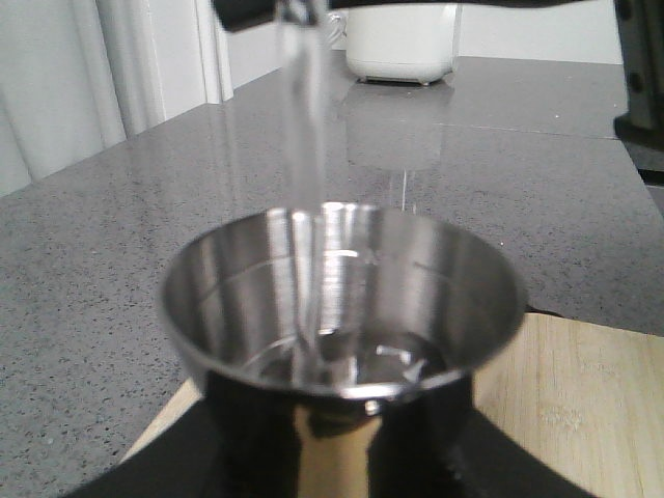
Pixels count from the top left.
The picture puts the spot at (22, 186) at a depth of fifty-five centimetres.
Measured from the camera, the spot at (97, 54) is sixty-one centimetres away.
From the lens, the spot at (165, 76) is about seventy-five centimetres away.
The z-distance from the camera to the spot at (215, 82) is eighty-five centimetres.
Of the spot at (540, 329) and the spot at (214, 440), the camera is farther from the spot at (540, 329).
